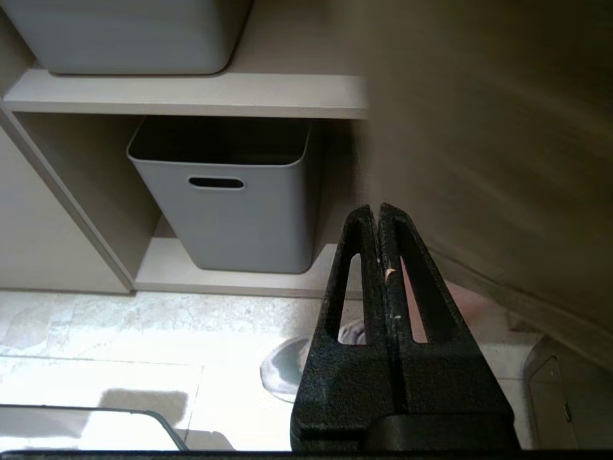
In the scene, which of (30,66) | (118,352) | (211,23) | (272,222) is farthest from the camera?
(118,352)

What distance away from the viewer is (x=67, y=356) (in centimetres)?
79.3

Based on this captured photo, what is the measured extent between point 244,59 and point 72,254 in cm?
45.7

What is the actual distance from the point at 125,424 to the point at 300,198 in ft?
1.20

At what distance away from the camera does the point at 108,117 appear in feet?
2.33

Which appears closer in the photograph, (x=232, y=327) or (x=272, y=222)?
(x=272, y=222)

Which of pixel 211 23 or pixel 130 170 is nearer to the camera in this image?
pixel 211 23

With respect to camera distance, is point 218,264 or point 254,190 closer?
point 254,190

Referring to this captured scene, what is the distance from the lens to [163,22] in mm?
467

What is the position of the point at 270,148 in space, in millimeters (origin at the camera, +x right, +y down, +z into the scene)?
(-74, -170, 878)

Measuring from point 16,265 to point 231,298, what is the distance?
1.259 ft

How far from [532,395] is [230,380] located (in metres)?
0.51

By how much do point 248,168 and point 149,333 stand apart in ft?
1.36

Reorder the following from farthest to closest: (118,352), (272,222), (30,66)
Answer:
(118,352) > (272,222) > (30,66)

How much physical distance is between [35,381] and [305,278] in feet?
1.66

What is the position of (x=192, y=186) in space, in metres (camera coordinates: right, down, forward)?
(-0.167, -0.065, 0.633)

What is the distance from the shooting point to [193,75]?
0.53 meters

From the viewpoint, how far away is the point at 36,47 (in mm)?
507

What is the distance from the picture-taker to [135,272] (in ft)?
2.75

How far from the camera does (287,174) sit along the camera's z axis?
591 mm

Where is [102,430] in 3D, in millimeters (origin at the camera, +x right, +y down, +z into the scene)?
(-216, 213, 459)

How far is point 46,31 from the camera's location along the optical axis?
48.8 centimetres

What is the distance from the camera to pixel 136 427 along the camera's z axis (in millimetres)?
461
